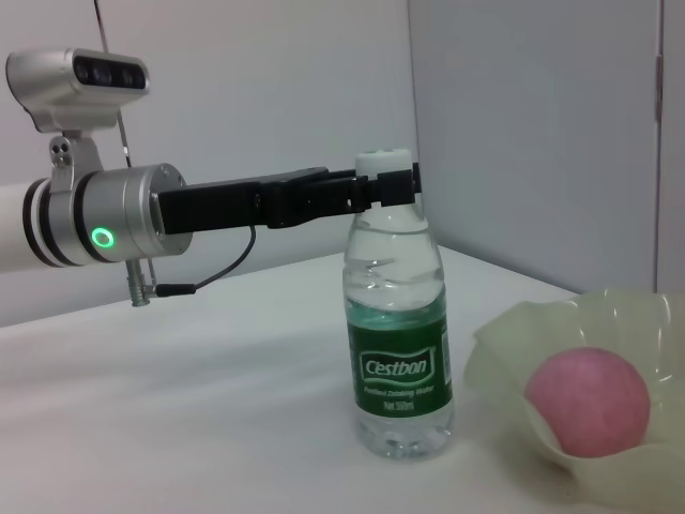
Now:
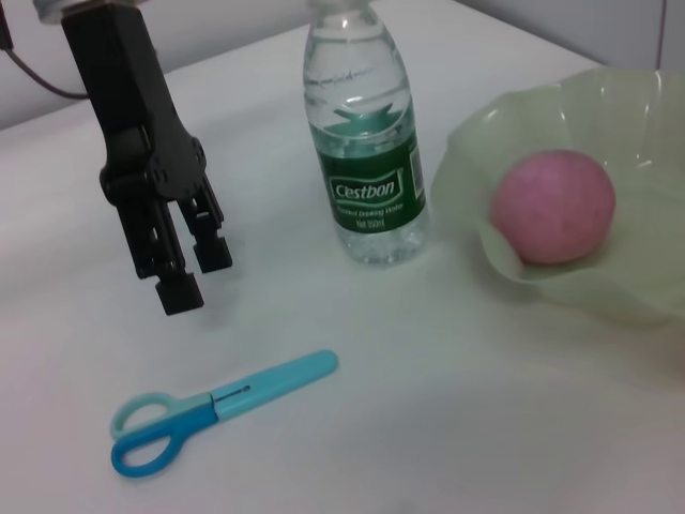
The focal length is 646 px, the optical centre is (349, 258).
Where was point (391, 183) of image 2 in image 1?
[423, 361]
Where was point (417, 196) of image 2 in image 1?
[446, 383]
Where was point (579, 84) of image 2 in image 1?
[593, 300]
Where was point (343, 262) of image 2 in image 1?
[361, 456]
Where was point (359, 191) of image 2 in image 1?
[390, 367]
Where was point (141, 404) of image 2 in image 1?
out of view
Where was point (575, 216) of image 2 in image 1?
[615, 407]
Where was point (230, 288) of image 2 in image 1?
[236, 476]
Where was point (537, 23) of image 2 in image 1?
[534, 268]
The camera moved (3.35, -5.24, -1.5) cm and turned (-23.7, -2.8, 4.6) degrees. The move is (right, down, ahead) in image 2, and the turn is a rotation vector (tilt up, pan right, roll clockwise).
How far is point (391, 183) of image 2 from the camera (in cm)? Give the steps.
In image 1: (423, 361)
Lens distortion: small
Corrected for the turn = (423, 361) rotated by (23.7, 2.8, -4.6) degrees = (455, 81)
Parallax in y = 81 - 183 = -102 px
Pixels from centre = 81 - 258 = -177 px
Depth = (focal length * move down - pixels from centre * move ahead) / parallax = (646 * (-5.24) - (-177) * (-1.5)) / (-102) = (-3385.04 - 265.5) / (-102) = -3650.54 / (-102) = 35.8 cm
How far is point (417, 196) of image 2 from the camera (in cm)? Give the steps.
In image 1: (446, 383)
Lens distortion: small
Corrected for the turn = (446, 383) rotated by (23.7, 2.8, -4.6) degrees = (479, 102)
Parallax in y = 102 - 196 = -94 px
Pixels from centre = 102 - 258 = -156 px
Depth = (focal length * move down - pixels from centre * move ahead) / parallax = (646 * (-5.24) - (-156) * (-1.5)) / (-94) = (-3385.04 - 234) / (-94) = -3619.04 / (-94) = 38.5 cm
